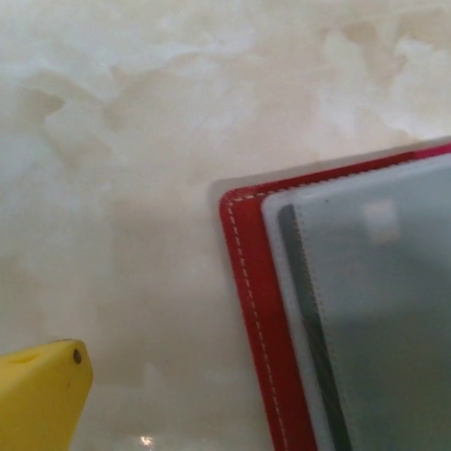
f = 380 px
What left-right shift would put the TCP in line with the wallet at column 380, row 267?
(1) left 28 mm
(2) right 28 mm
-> (2) right 28 mm
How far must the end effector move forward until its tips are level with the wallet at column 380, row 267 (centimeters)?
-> 1.6 cm.
